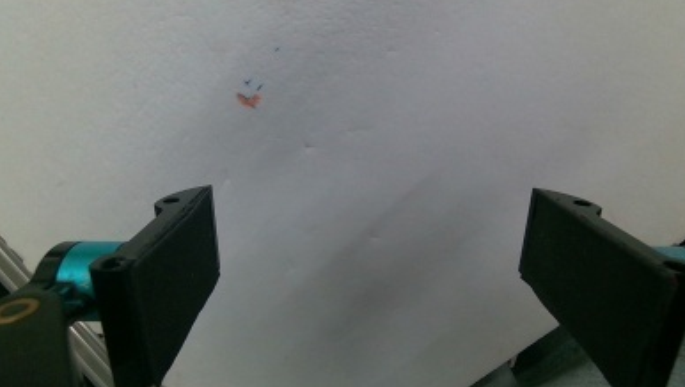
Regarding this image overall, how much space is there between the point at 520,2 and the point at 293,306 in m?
0.159

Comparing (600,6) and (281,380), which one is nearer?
(600,6)

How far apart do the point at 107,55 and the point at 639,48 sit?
0.216 metres

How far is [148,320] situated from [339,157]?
0.114m

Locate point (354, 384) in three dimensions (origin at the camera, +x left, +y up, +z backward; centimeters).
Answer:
(-0.5, -9.4, -19.1)

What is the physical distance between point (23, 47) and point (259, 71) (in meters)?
0.112

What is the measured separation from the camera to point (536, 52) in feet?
0.488

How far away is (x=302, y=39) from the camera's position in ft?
0.510

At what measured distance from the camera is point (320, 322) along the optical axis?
183 millimetres

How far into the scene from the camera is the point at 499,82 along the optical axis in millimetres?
152

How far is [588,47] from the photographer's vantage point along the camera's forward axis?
147mm

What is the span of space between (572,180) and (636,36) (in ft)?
0.187

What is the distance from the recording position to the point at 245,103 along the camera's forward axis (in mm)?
163

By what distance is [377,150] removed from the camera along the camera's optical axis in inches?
6.37

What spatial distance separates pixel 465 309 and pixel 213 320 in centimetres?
12.0

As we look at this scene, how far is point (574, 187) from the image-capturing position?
0.159 m

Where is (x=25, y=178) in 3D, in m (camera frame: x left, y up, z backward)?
(0.153, 0.007, -0.181)

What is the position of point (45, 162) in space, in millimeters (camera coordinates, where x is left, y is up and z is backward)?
(142, 15, -178)

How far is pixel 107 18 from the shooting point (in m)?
0.163
